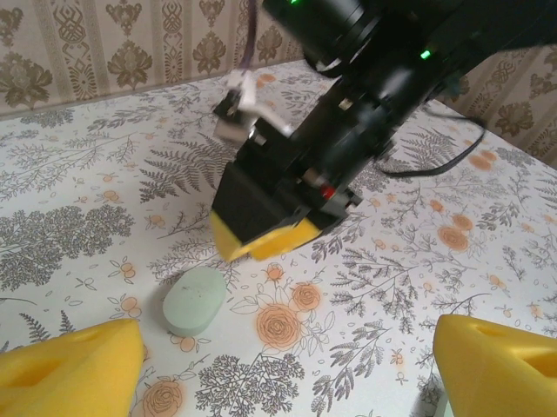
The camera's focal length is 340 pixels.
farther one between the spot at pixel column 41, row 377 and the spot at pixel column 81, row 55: The spot at pixel column 81, row 55.
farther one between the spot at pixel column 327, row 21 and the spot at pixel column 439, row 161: The spot at pixel column 439, row 161.
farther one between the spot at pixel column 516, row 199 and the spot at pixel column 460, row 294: The spot at pixel column 516, row 199.
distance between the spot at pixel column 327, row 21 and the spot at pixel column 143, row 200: 26 centimetres.
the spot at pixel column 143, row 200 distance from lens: 36 centimetres.
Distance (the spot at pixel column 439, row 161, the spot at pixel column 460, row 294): 25 centimetres.
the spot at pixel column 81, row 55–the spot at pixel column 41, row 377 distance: 51 centimetres.
